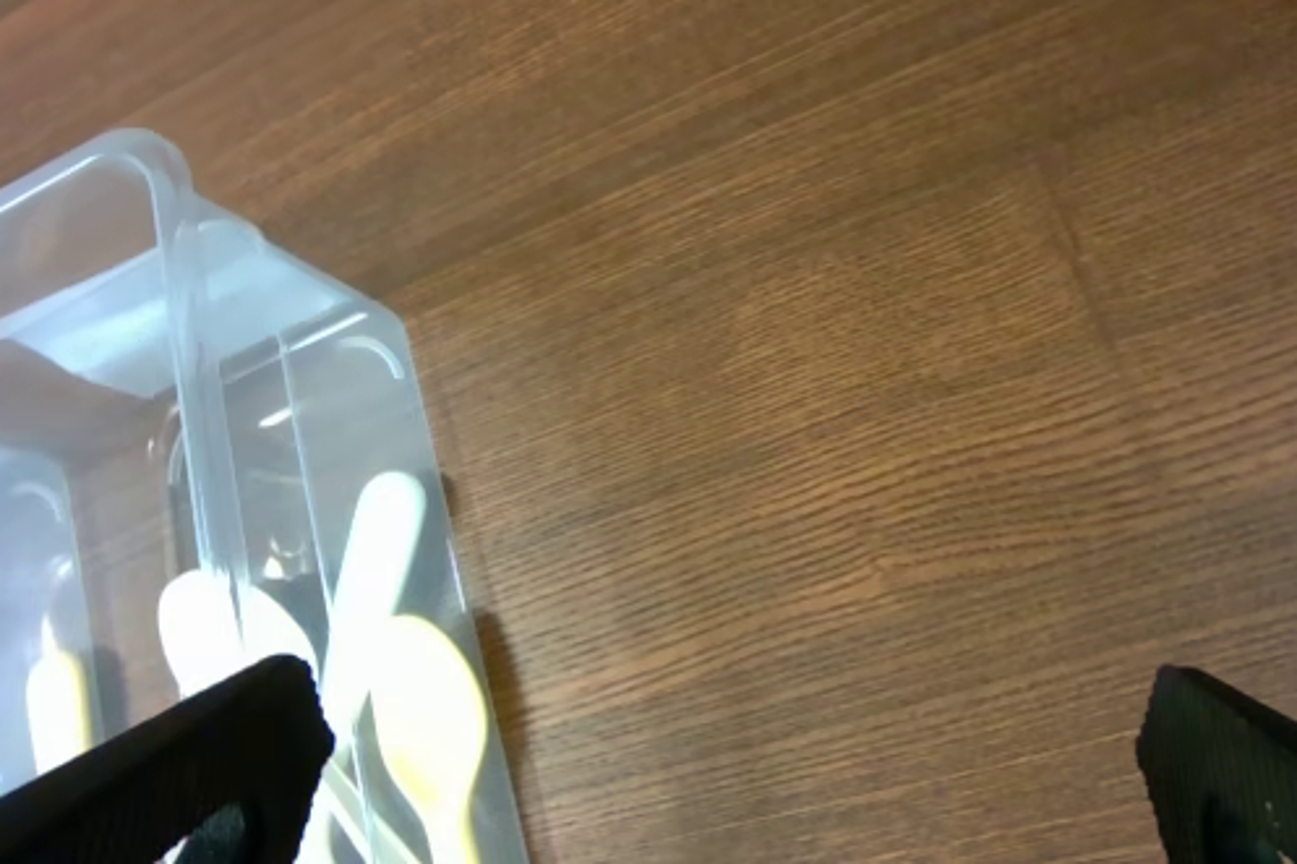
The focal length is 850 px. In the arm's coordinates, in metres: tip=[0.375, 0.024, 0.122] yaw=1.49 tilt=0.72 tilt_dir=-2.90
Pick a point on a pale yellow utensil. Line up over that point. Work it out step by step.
Pale yellow utensil: at (421, 690)
Where the gripper would land: (869, 647)
Offset right in the picture ~ -0.123 m
Offset up in the picture ~ -0.014 m
Picture right, in the arm's axes = (cos(yaw), sin(yaw)) = (cos(1.49), sin(1.49)) = (0.081, 0.997)
Picture up, in the arm's axes = (-sin(yaw), cos(yaw)) = (-0.997, 0.081)
Move = offset right * picture right + offset up * picture up = -0.123 * (0.081, 0.997) + (-0.014) * (-0.997, 0.081) = (0.004, -0.124) m
Goal = tip + move = (0.375, 0.024) + (0.004, -0.124) = (0.379, -0.100) m
Distance to move = sqrt(0.004**2 + (-0.124)**2) = 0.124 m
Already lined up (within 0.02 m)? 0.124 >= 0.02, so no
